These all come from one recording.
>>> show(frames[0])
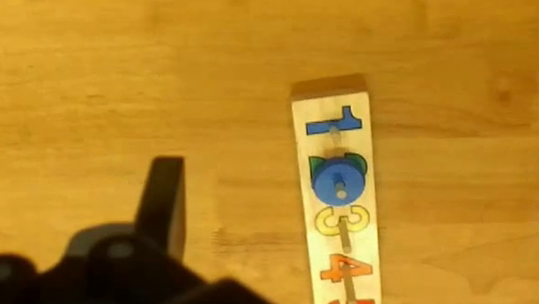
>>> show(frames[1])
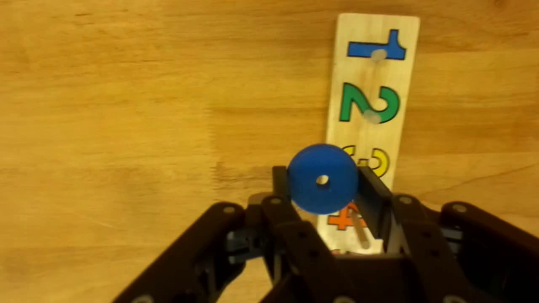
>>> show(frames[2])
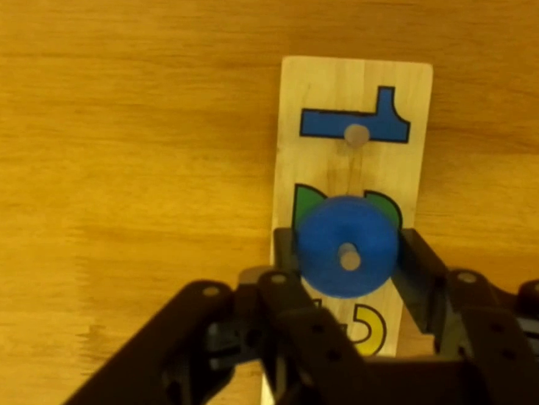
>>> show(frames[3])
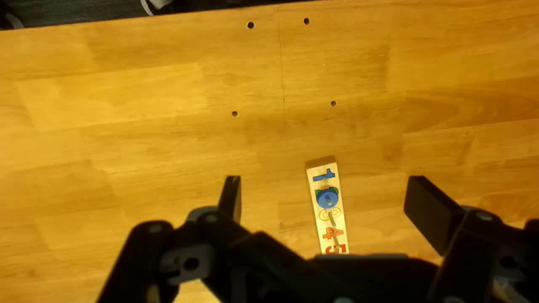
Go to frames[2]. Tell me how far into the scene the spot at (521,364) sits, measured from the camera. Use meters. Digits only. 0.085
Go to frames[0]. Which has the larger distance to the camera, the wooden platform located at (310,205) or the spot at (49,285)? wooden platform located at (310,205)
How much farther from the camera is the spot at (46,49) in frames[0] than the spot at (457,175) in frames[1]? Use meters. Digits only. 0.208
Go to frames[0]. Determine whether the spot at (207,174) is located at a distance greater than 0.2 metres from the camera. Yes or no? yes
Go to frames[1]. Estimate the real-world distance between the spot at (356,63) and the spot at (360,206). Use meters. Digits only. 0.111
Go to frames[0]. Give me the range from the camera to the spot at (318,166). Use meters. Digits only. 0.492
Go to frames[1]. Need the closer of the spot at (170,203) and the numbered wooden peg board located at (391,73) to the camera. numbered wooden peg board located at (391,73)
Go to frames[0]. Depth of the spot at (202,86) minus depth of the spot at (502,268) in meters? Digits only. -0.085
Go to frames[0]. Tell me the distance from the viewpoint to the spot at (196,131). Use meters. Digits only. 0.486
